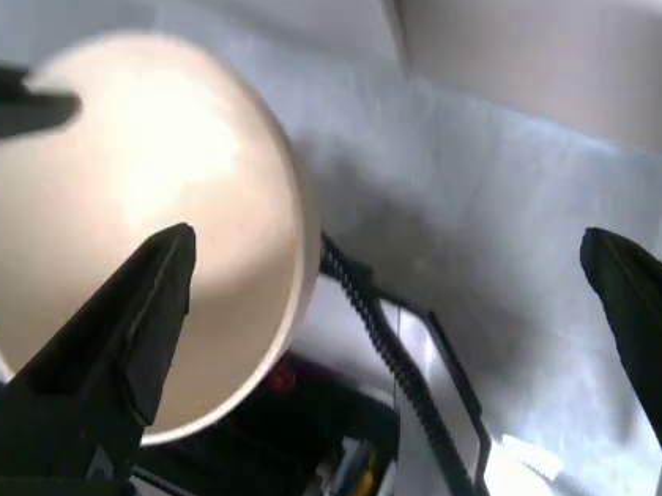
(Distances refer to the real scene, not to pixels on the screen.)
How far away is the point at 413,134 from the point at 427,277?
0.205m

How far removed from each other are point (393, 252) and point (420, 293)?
0.071 meters

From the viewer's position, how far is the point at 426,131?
72.6cm

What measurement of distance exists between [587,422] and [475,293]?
0.224m

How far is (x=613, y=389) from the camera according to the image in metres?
0.660

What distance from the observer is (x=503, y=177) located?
697 millimetres

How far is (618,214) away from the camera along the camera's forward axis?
0.654 meters

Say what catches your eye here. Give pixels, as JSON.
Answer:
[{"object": "bowl", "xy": [230, 255]}]

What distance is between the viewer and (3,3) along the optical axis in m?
0.568

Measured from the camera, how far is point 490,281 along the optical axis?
0.710 meters

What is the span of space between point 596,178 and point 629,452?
36.3cm

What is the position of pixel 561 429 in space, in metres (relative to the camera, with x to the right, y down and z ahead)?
(0.312, 0.245, 0.682)

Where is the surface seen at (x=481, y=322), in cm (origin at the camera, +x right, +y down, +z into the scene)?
(21.0, 10.4, 71.3)

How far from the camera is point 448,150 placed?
2.356 ft

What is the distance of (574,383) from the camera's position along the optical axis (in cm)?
67.5
